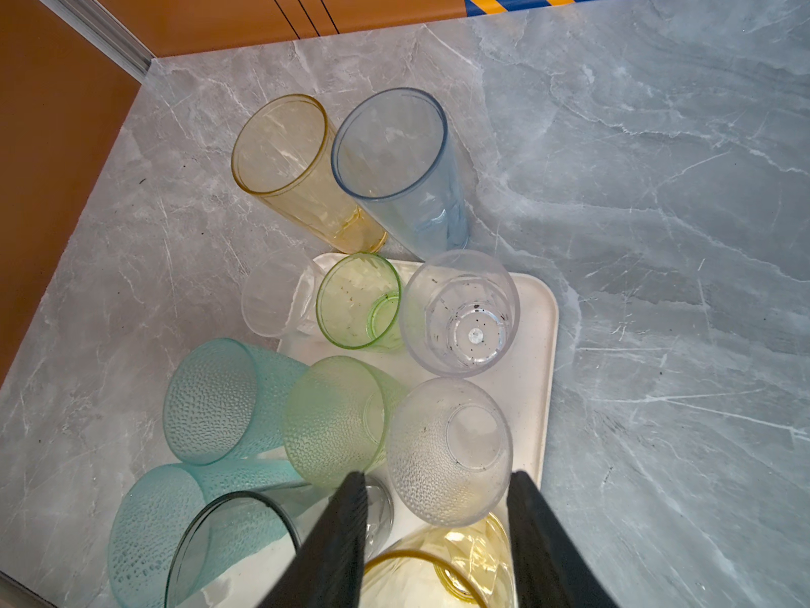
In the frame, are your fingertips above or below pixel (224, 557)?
Above.
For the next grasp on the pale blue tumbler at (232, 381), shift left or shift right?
Left.
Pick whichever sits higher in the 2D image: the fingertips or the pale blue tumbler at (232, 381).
The pale blue tumbler at (232, 381).
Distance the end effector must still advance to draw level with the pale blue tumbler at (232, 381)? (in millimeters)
122 mm.
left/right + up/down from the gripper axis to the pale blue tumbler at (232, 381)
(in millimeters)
Left by 140 mm and down by 67 mm.
